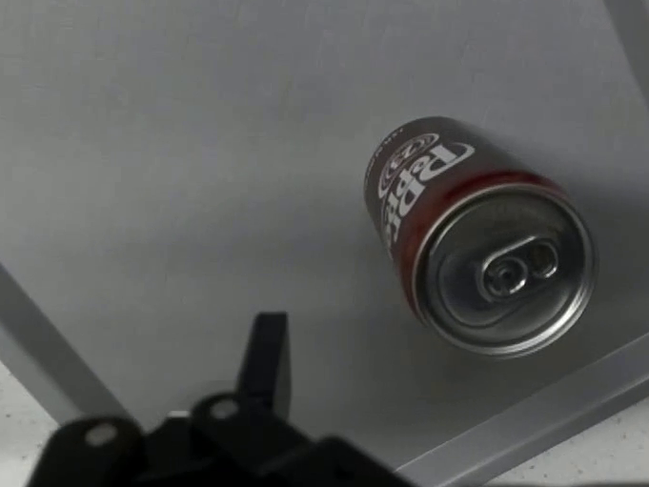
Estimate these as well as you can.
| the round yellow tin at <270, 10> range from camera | No round yellow tin in this image. |
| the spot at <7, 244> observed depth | 29.3 centimeters. |
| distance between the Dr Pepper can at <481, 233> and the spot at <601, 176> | 13.4 centimeters. |
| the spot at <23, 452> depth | 33.0 centimeters. |
